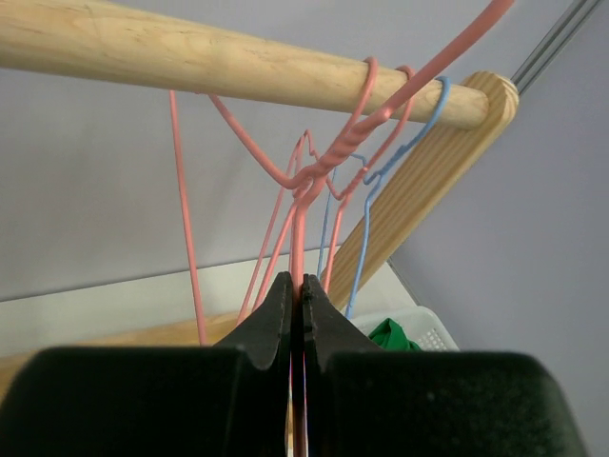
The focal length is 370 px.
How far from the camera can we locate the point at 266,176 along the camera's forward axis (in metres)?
0.64

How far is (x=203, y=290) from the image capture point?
728 mm

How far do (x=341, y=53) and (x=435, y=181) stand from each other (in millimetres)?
291

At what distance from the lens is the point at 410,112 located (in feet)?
0.73

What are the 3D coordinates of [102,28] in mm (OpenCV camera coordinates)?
(-72, -72, 130)

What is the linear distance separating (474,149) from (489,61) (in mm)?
516

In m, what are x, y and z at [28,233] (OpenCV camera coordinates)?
(-0.377, 0.003, 0.497)

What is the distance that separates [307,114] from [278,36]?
14.0 centimetres

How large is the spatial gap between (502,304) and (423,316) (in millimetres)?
213

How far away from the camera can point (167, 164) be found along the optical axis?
1.694 feet

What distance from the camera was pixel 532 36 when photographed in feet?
2.23

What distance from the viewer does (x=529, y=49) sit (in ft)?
2.32

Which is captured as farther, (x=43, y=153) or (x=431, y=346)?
(x=431, y=346)

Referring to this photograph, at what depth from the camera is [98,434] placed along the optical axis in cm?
3.0

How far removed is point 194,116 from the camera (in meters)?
0.48

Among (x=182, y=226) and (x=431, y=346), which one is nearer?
(x=182, y=226)

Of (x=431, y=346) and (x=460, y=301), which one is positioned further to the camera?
(x=460, y=301)

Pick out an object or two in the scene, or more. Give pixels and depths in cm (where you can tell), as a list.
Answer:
- rod [143, 48]: 13.9 cm
- pink hanger [299, 228]
